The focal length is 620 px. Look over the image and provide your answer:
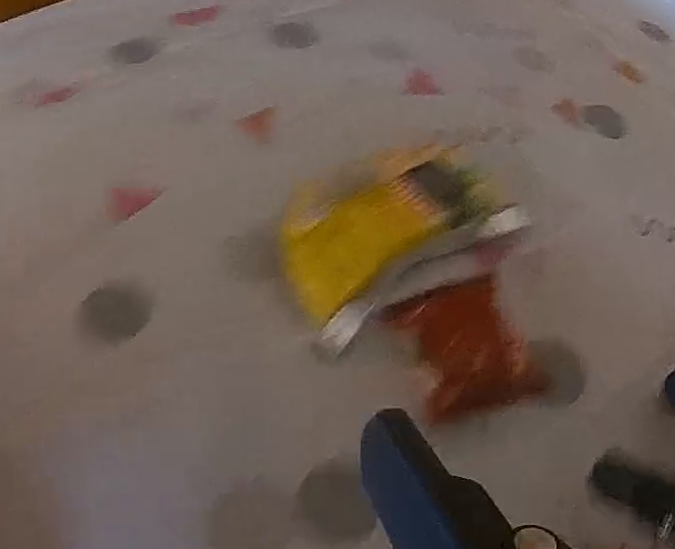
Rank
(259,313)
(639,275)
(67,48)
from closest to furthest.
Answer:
(259,313) < (639,275) < (67,48)

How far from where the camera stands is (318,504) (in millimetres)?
204

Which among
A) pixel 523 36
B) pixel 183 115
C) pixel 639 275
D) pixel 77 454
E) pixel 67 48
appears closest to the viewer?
pixel 77 454

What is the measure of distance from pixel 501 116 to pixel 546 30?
0.123 meters

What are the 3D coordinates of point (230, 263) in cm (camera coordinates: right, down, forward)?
(-4.6, -0.4, 26.3)

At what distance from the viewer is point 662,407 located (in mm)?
236

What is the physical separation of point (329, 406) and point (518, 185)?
15.6cm

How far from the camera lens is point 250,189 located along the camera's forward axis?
0.291m

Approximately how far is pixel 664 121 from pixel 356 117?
213 millimetres

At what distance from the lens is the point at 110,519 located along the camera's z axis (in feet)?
0.622

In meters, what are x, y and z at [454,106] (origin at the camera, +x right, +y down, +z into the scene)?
(0.071, -0.094, 0.342)

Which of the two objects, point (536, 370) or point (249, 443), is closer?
point (249, 443)

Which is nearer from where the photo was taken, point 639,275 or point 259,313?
point 259,313

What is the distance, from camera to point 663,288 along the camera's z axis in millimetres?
276

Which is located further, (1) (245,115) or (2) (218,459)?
(1) (245,115)

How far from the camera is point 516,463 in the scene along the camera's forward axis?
21.9cm

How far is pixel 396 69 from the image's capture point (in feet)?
1.176

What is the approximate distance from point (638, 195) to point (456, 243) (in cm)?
13.3

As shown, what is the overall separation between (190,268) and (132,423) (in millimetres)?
75

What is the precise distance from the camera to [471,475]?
0.705 ft

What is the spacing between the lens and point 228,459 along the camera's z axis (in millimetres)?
210

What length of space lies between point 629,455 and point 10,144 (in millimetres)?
337

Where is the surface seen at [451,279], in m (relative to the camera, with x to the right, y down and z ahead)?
(0.050, 0.002, 0.267)
